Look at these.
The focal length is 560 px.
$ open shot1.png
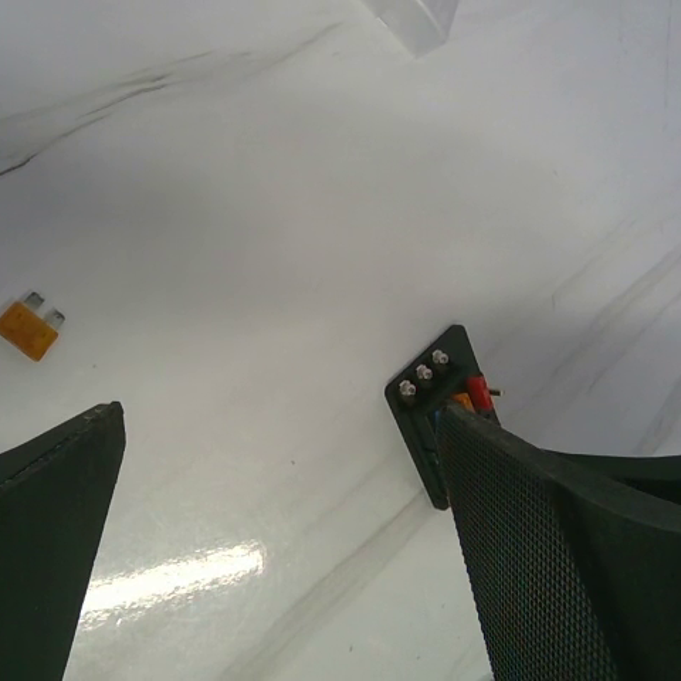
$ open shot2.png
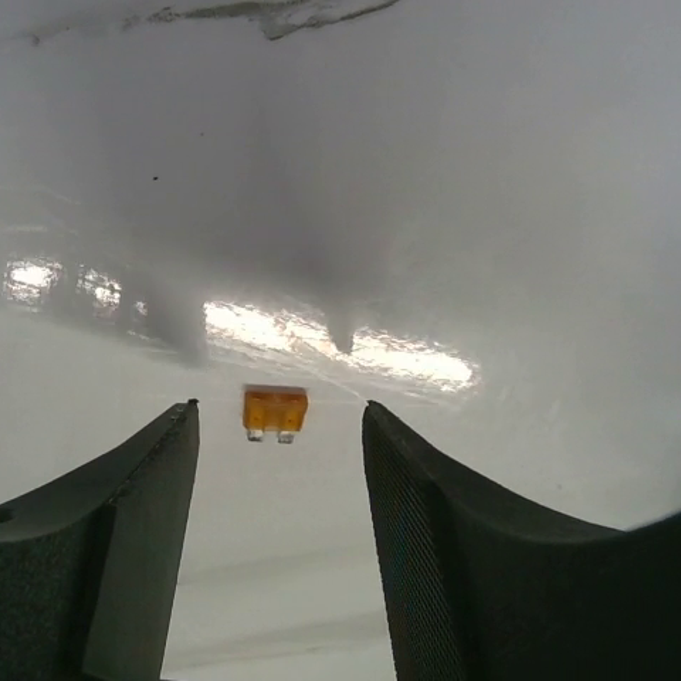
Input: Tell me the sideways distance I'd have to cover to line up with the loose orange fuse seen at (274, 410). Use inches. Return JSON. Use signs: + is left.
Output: {"left_in": -0.2}
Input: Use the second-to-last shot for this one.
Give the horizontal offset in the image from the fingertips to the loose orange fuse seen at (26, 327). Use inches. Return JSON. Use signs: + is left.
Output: {"left_in": 3.2}
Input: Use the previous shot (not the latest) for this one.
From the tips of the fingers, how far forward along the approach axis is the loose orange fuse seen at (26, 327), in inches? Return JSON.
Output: {"result_in": 1.8}
